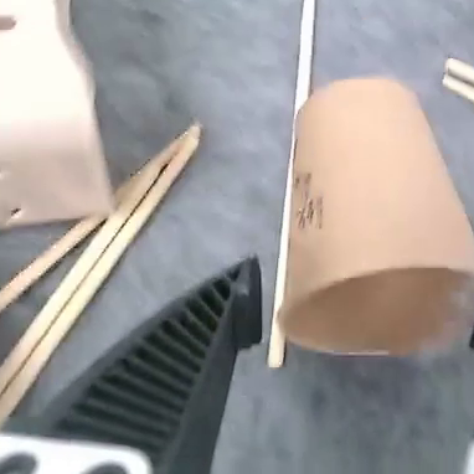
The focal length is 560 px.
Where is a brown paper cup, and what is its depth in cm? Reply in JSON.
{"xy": [359, 219], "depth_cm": 16.8}
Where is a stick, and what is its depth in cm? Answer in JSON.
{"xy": [277, 349], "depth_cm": 21.3}
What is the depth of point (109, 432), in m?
0.080
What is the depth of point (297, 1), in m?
0.286
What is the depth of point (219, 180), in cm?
23.9
